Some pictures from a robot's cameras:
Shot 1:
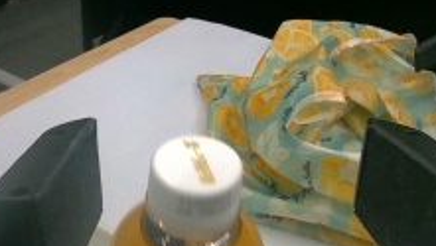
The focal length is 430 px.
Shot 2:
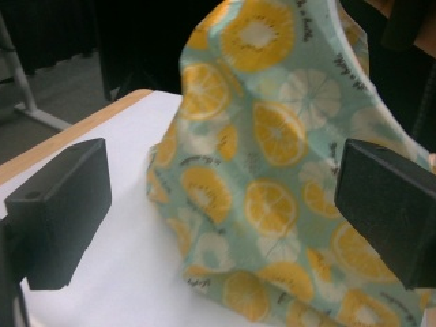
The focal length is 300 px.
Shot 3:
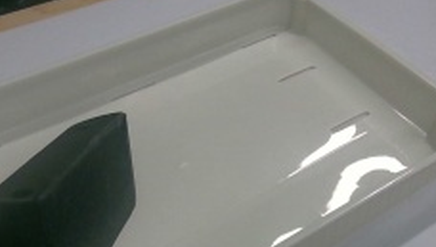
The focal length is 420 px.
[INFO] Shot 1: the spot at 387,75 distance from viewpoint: 45 cm
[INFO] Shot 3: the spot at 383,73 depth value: 30 cm
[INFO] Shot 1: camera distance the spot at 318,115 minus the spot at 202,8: -126 cm
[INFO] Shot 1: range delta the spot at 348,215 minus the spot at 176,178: 17 cm
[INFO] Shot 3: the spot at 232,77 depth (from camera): 34 cm
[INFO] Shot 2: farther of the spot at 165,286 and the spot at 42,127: the spot at 42,127
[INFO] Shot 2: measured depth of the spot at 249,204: 24 cm
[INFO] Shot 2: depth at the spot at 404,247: 8 cm
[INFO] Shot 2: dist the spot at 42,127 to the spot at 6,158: 29 cm
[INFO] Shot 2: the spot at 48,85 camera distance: 205 cm
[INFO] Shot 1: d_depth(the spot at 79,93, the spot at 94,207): 39 cm
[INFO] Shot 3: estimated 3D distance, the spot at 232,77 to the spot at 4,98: 16 cm
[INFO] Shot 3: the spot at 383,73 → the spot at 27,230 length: 28 cm
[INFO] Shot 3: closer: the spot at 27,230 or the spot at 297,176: the spot at 27,230
